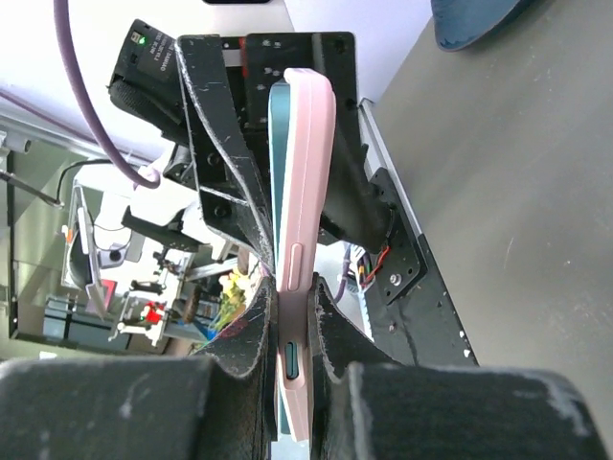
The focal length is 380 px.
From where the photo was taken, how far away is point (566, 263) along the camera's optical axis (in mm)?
259

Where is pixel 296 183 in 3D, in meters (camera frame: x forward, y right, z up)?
(0.107, -0.003, 0.014)

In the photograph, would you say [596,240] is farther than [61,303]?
No

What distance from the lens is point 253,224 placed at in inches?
6.96

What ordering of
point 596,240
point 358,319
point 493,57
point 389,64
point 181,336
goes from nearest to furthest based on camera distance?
point 596,240
point 493,57
point 358,319
point 389,64
point 181,336

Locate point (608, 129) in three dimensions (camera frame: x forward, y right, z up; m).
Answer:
(0.259, 0.211, 0.072)

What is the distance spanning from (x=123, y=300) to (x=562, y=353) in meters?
3.63

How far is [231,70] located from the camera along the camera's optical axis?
193mm

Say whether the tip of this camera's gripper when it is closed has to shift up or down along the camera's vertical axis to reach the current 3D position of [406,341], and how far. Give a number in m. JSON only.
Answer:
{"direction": "down", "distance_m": 0.090}

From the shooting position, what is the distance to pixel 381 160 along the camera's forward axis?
1.807 feet

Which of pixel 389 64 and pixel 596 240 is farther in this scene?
pixel 389 64

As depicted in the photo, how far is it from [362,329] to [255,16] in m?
0.37

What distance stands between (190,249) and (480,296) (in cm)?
41.3

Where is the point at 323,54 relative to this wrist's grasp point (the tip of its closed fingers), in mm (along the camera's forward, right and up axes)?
(50, 13, 116)

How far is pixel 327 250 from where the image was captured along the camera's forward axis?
0.64 metres

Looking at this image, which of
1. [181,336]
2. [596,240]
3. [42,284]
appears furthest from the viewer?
[42,284]

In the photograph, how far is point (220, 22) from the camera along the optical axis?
0.20 m

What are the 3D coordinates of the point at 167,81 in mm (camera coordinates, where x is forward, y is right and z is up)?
(251, -94, 102)

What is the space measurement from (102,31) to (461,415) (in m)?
0.70

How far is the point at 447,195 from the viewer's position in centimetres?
39.6

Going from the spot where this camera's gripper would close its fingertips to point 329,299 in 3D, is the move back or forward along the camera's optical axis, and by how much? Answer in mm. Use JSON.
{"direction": "back", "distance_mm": 33}

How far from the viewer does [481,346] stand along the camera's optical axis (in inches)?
11.94

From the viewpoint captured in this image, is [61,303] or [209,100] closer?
[209,100]

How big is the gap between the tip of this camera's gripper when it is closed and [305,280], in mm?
29

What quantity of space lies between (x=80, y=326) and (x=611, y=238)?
5650mm

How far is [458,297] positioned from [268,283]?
10.34 inches

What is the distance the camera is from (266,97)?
199mm
